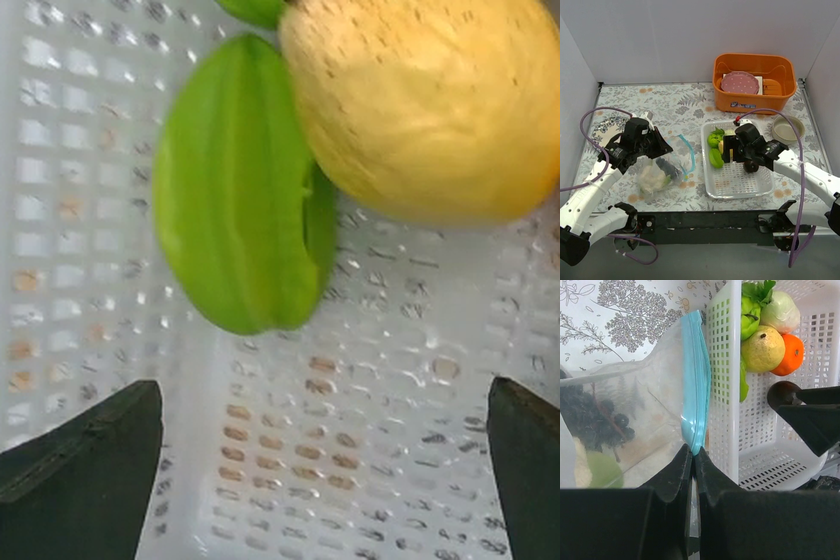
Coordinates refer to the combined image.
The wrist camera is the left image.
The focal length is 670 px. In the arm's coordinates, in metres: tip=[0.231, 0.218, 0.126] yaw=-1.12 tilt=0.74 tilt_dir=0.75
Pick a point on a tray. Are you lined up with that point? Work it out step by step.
Tray: pixel (56, 115)
Spot straight below the gripper: (404, 315)
Gap right in the picture ~ -0.092 m
Gap up in the picture ~ 0.068 m
Picture right, in the arm's axes = (cos(yaw), sin(yaw)) = (cos(-1.12), sin(-1.12)) = (0.436, -0.900)
Picture up, in the arm's axes = (-sin(yaw), cos(yaw)) = (0.900, 0.436)
Move = gap right * picture right + gap up * picture up = -0.092 * (0.436, -0.900) + 0.068 * (0.900, 0.436) = (0.021, 0.112) m
New position = tip + move = (0.231, 0.218) + (0.021, 0.112) = (0.252, 0.330) m
Distance to move = sqrt(0.021**2 + 0.112**2) = 0.114 m
Lined up (within 0.02 m)? 0.114 >= 0.02, so no
